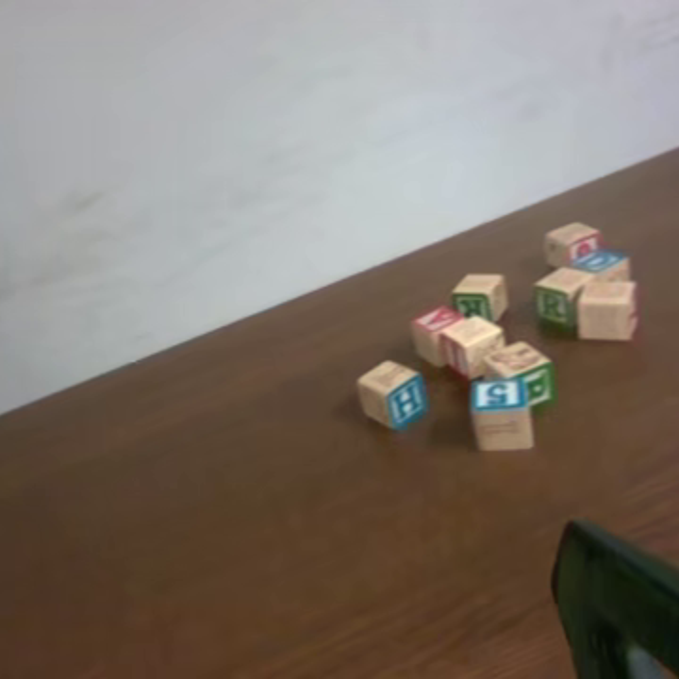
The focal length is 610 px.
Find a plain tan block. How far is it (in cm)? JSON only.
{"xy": [610, 298], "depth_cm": 40.3}
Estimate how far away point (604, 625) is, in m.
0.081
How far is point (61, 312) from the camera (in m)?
0.603
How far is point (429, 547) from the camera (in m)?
0.318
